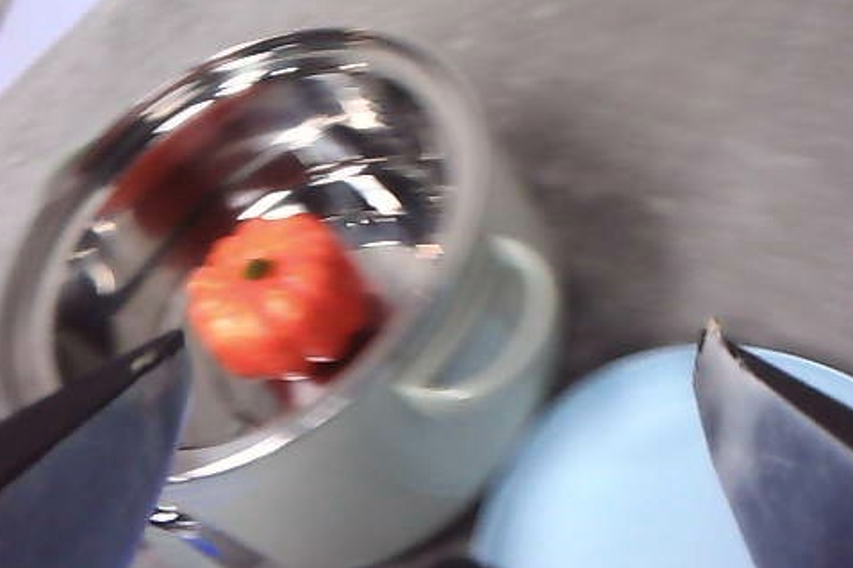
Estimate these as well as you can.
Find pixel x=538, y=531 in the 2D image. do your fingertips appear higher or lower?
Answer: higher
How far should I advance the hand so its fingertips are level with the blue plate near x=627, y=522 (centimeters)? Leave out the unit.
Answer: 15.6
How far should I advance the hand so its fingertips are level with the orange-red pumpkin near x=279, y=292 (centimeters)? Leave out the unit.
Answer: 20.1
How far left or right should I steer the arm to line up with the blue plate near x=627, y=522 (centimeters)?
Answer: 7.9 to the right
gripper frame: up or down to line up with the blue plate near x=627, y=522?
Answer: down
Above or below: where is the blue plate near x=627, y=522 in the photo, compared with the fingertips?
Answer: below
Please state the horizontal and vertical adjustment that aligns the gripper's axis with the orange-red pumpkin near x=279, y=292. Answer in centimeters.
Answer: 7.3 to the left; 9.6 down
